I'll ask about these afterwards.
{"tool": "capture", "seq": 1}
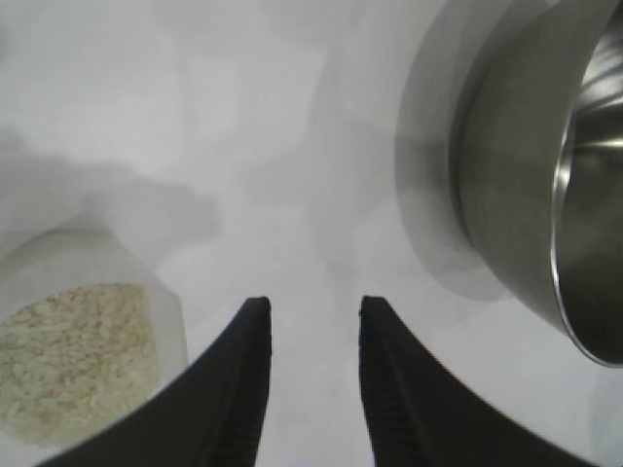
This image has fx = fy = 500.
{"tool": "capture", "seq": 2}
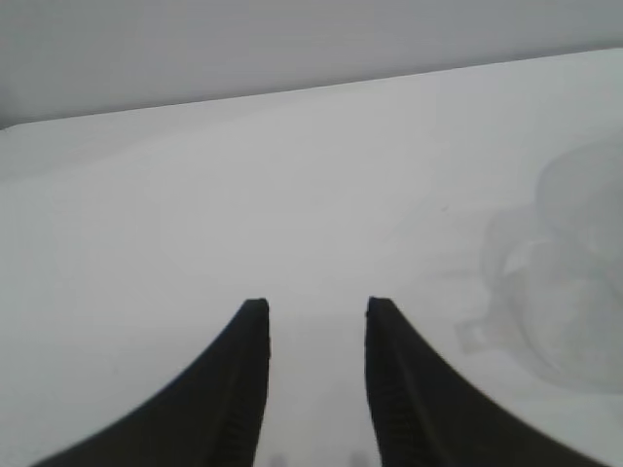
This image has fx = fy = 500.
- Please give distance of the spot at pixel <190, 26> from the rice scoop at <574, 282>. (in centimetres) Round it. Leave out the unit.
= 34
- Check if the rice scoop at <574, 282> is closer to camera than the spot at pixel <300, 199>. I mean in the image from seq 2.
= Yes
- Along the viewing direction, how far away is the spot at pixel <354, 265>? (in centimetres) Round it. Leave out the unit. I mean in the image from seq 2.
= 28
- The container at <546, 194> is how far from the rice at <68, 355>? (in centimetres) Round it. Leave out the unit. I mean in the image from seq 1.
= 19
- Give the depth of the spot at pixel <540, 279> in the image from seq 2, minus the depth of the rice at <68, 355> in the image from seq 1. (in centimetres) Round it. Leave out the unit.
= 9
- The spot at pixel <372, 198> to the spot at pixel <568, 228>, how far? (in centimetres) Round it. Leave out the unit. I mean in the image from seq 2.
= 11
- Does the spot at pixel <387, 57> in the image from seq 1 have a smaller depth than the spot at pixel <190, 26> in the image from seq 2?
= Yes
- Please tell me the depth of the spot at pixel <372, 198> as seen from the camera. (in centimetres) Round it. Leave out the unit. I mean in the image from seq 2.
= 32
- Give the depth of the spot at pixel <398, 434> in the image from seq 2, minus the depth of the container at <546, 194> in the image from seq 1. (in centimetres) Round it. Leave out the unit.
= -13
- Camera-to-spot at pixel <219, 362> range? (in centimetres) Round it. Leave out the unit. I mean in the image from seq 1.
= 9
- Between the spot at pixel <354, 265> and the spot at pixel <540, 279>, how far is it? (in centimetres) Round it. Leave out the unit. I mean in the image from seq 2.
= 10
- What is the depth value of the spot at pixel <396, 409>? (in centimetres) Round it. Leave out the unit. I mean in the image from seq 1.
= 8
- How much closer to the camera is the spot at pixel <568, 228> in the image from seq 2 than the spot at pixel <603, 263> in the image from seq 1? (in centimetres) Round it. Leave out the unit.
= 4
